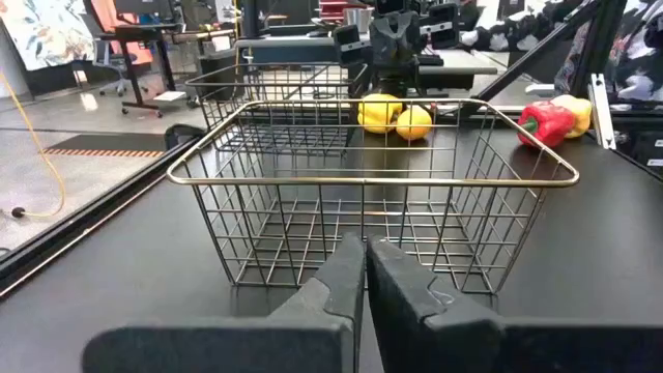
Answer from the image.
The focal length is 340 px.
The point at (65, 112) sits 4.39 m from the camera.
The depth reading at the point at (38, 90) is 4.76 m.
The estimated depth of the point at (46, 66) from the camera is 4.36 m.
